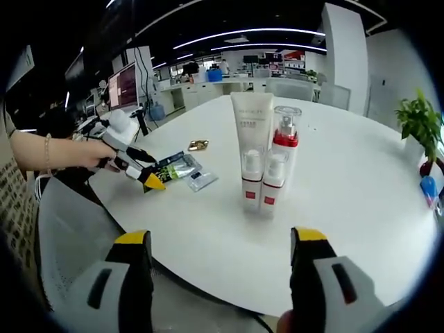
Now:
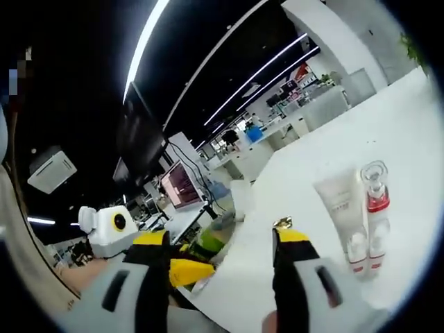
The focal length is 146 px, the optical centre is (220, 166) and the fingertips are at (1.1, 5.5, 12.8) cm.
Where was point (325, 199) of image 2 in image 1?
[237, 110]
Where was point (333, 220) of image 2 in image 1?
[238, 135]
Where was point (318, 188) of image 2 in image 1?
[233, 98]
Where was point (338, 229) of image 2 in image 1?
[240, 144]
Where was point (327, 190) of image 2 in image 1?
[240, 103]
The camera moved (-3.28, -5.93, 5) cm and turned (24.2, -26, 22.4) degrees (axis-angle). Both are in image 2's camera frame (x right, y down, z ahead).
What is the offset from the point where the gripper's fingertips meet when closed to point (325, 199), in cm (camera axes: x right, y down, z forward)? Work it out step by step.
Match in image 1: (237, 110)
Lens distortion: too large to triangulate
Depth by eye ~ 14.0 cm
Right of the camera ~ 12.7 cm
Down from the camera ~ 4.1 cm
From the fingertips = (right, down, depth) - fingertips = (12.7, 4.1, 14.0) - (1.1, 5.5, 12.8) = (11.6, -1.4, 1.2) cm
Between the fingers? no
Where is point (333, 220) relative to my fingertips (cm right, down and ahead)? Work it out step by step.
Match in image 1: (238, 135)
Lens distortion: too large to triangulate
Depth by eye ~ 14.2 cm
Right of the camera ~ 15.2 cm
Down from the camera ~ 7.4 cm
From the fingertips = (right, down, depth) - fingertips = (15.2, 7.4, 14.2) - (1.1, 5.5, 12.8) = (14.1, 1.9, 1.4) cm
Between the fingers? no
